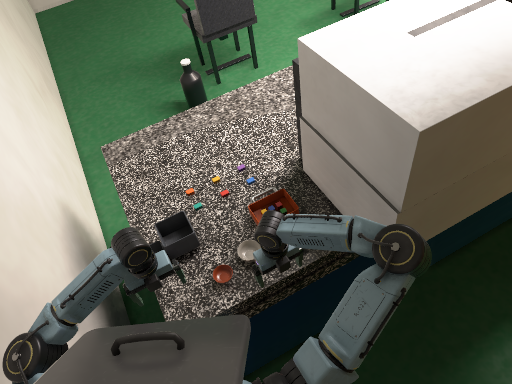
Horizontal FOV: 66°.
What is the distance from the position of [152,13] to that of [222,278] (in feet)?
14.689

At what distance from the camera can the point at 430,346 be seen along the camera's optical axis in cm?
198.9

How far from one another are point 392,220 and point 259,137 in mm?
838

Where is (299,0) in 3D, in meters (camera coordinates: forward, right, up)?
(4.566, 0.504, 2.220)

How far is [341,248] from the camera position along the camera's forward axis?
2.725ft

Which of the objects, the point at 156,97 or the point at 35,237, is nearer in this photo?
the point at 35,237

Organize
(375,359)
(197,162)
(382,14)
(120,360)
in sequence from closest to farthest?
(120,360) < (382,14) < (197,162) < (375,359)

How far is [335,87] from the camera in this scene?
3.660 feet

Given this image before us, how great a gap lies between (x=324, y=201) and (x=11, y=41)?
2696mm

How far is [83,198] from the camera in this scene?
2691mm

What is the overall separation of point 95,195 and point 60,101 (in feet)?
4.520

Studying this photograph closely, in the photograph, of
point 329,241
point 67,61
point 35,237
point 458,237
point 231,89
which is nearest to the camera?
point 329,241

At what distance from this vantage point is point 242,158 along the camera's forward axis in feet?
5.696

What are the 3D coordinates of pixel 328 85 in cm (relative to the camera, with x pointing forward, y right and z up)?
(114.7, 21.1, 31.0)

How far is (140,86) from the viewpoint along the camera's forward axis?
387.2cm

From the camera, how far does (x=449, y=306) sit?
82.77 inches

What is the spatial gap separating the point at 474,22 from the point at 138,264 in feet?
3.652

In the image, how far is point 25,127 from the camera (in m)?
2.114

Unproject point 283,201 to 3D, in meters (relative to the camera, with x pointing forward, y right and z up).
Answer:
(1.547, 0.108, -0.037)

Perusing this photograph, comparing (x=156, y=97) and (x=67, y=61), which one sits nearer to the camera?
(x=156, y=97)

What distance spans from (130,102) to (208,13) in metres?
1.141

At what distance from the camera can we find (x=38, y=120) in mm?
2495

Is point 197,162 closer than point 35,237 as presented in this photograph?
No
